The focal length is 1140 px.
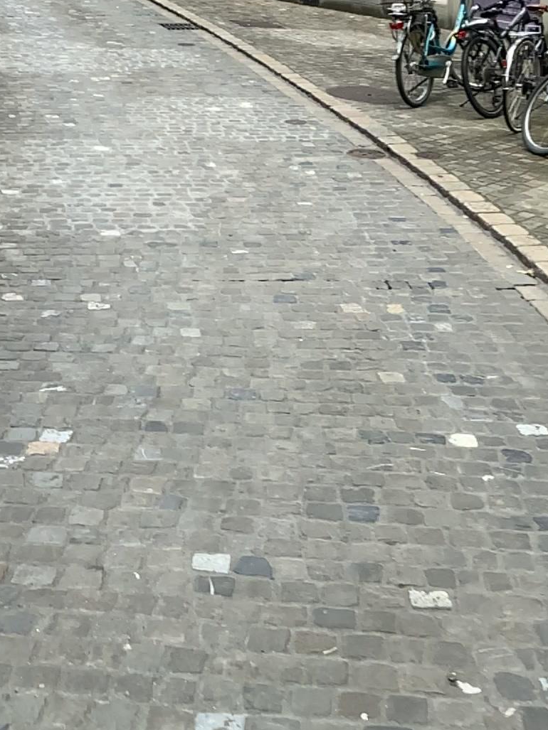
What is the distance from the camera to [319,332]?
4503mm

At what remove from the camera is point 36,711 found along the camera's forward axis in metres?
2.34

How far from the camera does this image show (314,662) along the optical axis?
255 centimetres

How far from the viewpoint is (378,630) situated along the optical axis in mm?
2673

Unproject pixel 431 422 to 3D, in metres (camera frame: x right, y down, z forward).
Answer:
(0.53, 0.19, 3.80)

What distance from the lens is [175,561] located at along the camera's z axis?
2.90 meters

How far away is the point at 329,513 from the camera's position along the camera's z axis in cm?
318

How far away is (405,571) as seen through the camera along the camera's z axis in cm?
292

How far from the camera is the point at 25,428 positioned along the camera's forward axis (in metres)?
3.58

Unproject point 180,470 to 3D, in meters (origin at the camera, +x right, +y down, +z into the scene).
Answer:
(-0.27, 0.31, 3.37)

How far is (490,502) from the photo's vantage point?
3.30 meters
